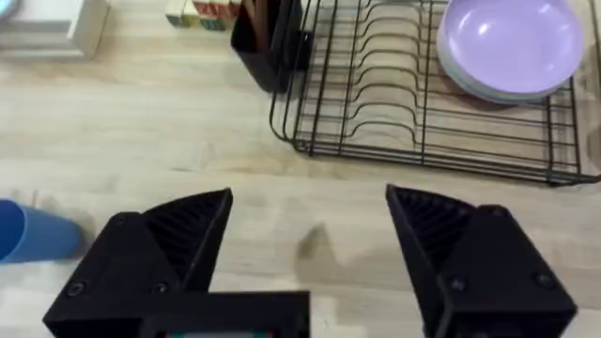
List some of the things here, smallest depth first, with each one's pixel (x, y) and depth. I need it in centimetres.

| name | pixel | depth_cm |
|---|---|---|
| blue plastic cup | [26, 234] | 37.9 |
| black utensil holder | [272, 69] | 42.5 |
| purple bowl | [507, 46] | 47.0 |
| black wire dish rack | [371, 84] | 51.2 |

